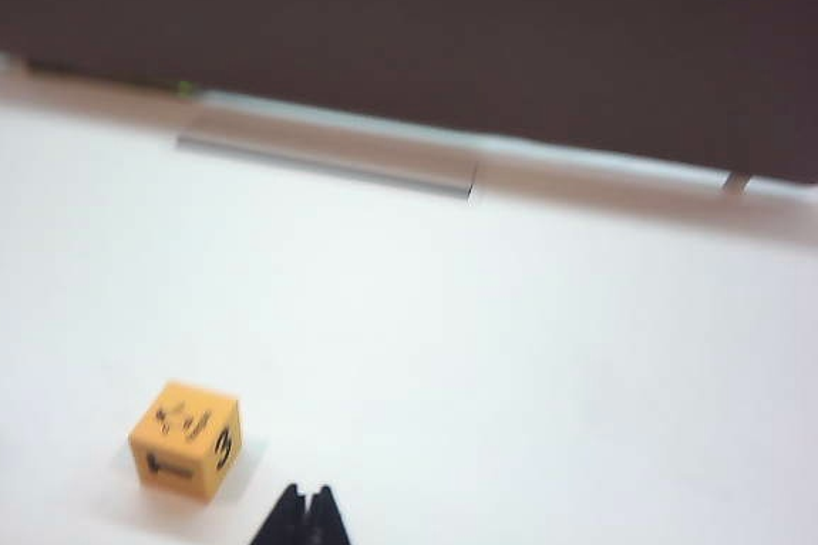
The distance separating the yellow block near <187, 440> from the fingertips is 320 mm.
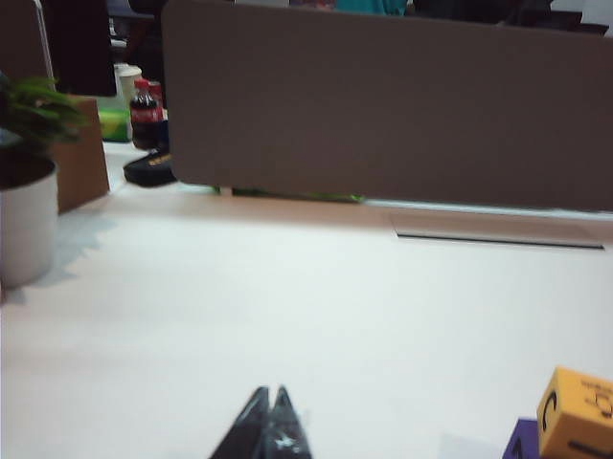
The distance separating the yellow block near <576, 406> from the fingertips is 296 mm.
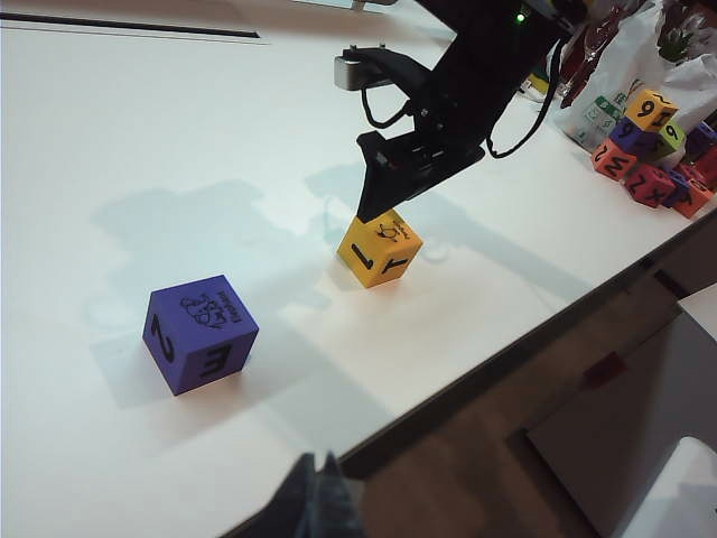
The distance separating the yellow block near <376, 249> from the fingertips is 366 mm.
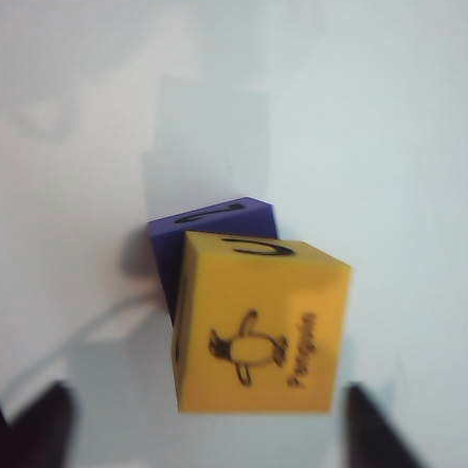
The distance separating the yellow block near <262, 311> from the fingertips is 52 mm.
